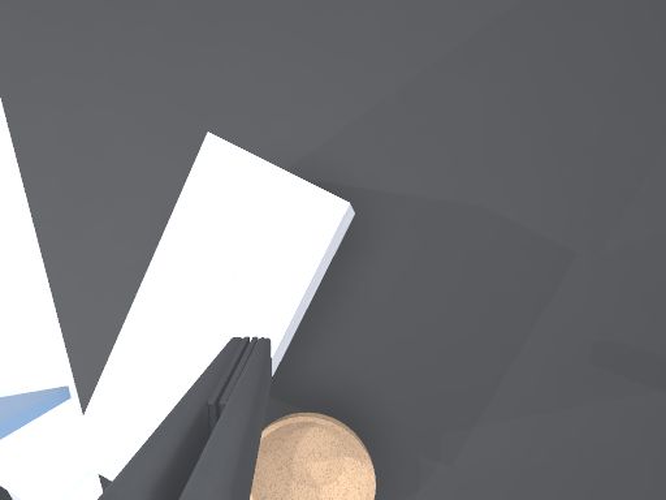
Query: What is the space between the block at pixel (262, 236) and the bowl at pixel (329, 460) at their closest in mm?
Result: about 16 millimeters
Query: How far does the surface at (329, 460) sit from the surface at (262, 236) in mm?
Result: about 236 millimeters
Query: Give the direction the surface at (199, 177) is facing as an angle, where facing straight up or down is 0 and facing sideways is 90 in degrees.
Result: about 0°
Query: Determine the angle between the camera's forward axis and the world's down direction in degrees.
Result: about 7°
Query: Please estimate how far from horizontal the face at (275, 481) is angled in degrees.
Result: about 38°
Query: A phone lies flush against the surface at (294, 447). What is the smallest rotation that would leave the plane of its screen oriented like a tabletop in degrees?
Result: about 0°
